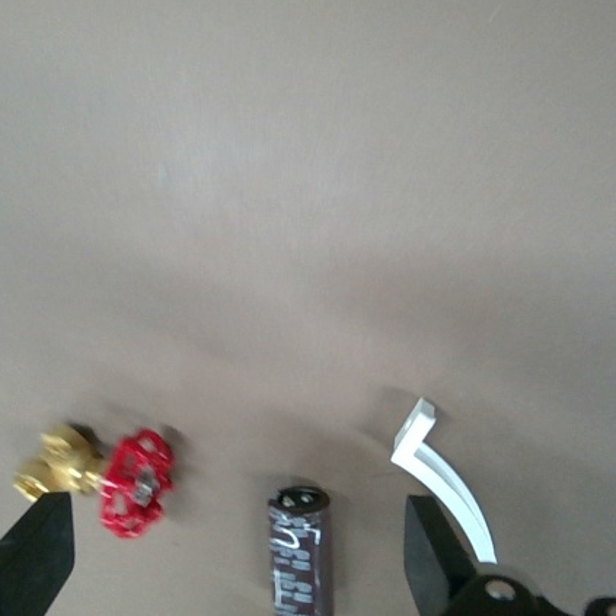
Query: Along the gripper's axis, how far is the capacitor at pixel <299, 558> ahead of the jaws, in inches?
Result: Close to 4 inches.
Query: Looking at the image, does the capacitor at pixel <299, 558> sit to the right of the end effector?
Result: Yes
